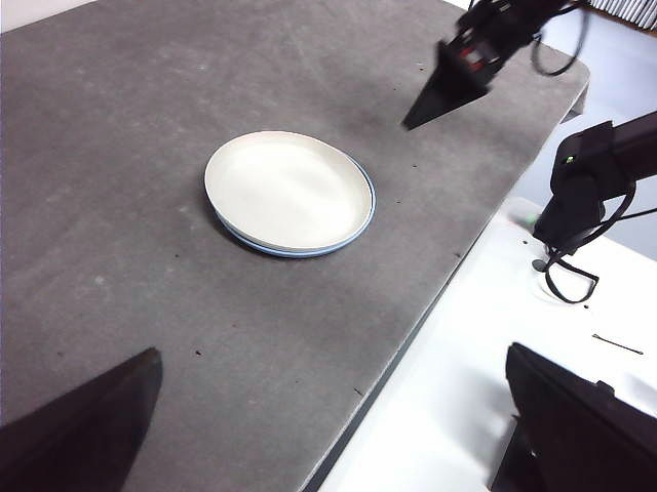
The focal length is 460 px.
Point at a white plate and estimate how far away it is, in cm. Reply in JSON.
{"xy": [288, 189], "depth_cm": 59.6}
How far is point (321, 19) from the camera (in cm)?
89.5
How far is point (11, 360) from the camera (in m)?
0.425
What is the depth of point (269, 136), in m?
0.624
